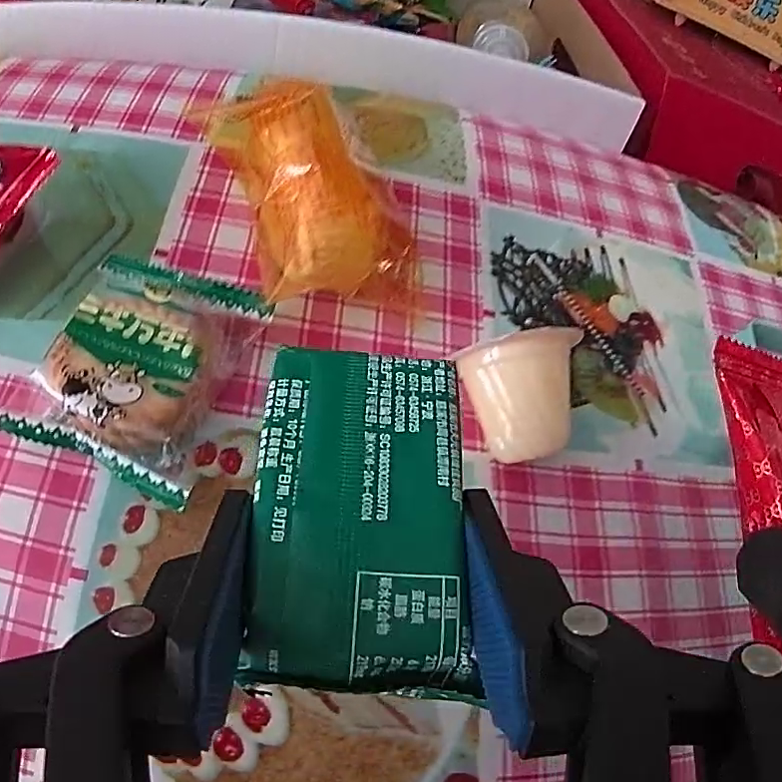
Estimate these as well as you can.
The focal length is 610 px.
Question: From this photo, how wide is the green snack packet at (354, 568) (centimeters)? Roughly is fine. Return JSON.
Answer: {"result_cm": 4}

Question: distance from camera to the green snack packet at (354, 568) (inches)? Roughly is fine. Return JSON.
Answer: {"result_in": 4}

